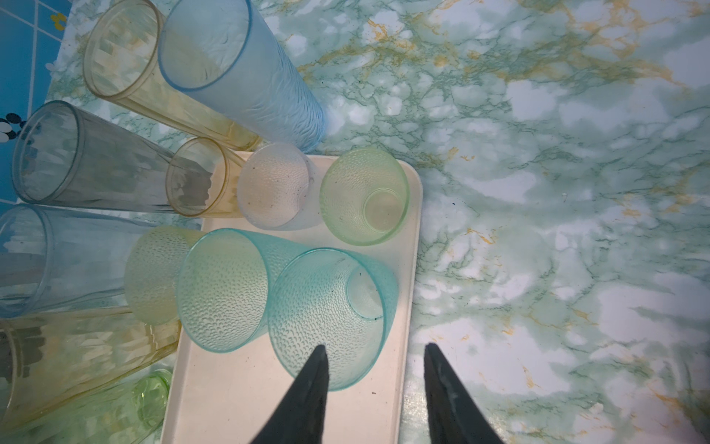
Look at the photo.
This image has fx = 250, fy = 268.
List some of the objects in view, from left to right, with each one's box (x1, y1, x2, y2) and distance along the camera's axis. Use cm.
1. clear plastic cup: [83, 0, 260, 151], 22.1 cm
2. clear plastic cup: [125, 226, 205, 325], 21.3 cm
3. blue plastic cup: [158, 0, 325, 152], 23.0 cm
4. white plastic tray: [161, 156, 423, 444], 29.0 cm
5. clear plastic cup: [165, 138, 244, 218], 27.9 cm
6. teal plastic cup: [176, 228, 309, 353], 17.4 cm
7. clear plastic cup: [237, 144, 323, 230], 21.5 cm

